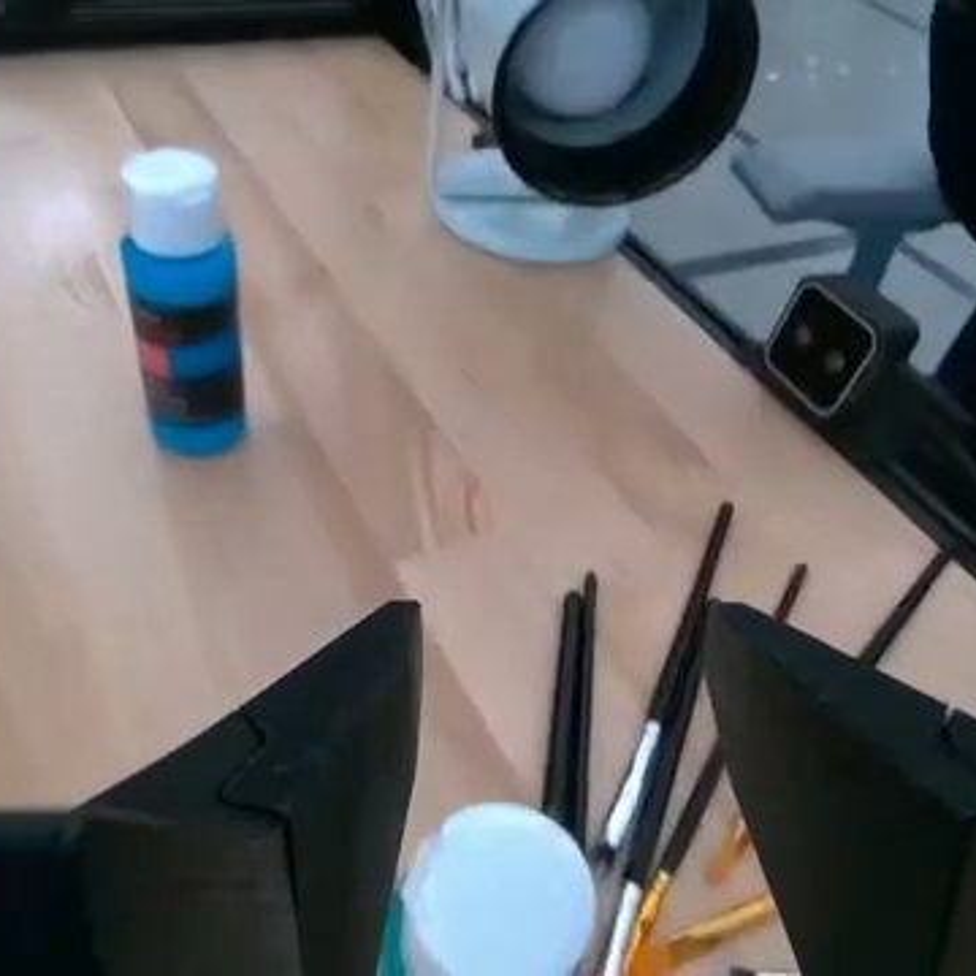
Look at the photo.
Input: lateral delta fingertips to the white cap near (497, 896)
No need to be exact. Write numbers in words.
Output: left by nine millimetres
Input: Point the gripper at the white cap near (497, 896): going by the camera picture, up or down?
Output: down
